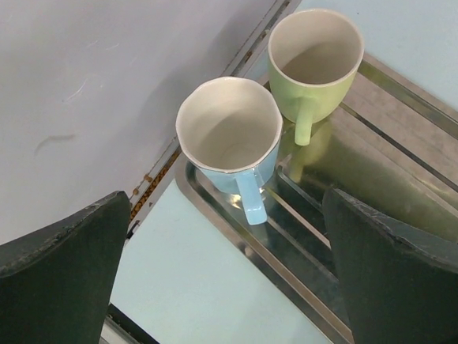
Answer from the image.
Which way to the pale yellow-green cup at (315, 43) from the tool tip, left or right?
right

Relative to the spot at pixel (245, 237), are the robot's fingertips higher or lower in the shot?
higher

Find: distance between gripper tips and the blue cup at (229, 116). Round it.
18 centimeters

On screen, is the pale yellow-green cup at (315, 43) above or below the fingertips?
above

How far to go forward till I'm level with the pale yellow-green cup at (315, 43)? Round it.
22 centimeters

